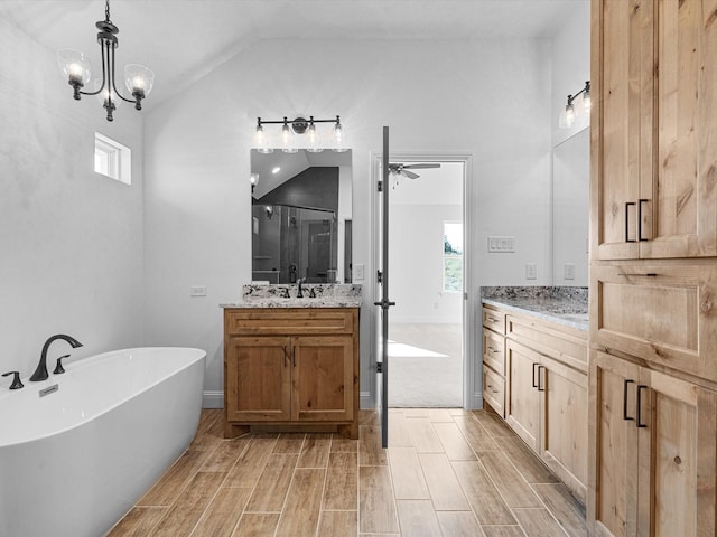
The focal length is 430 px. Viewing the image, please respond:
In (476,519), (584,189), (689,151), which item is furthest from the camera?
(584,189)

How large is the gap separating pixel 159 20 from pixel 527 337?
2.99 meters

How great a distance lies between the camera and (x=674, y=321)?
1242 mm

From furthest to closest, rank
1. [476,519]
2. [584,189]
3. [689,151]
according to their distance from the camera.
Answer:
[584,189] → [476,519] → [689,151]

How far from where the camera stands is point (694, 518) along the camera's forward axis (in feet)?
3.85

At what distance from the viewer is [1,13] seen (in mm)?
2121

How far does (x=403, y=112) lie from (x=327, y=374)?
212 cm

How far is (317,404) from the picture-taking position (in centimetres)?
286

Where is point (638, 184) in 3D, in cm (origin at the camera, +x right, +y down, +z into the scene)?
(90, -27, 138)

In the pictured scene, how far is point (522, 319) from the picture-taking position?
2.64m

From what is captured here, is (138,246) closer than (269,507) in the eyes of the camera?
No

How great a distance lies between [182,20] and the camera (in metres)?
2.79

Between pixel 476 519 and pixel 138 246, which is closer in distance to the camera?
pixel 476 519

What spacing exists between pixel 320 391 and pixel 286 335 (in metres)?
0.44

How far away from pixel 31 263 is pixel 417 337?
551cm

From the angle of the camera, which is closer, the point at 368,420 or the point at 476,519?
the point at 476,519

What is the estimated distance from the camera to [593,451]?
1639 mm

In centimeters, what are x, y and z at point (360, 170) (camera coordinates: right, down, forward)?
(1, -79, 345)

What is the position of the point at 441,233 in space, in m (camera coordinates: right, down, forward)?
(1.68, -0.71, 8.66)

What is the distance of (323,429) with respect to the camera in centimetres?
298

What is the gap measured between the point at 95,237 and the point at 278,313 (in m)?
1.31

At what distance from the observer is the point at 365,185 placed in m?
3.45

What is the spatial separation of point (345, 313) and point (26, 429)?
69.8 inches
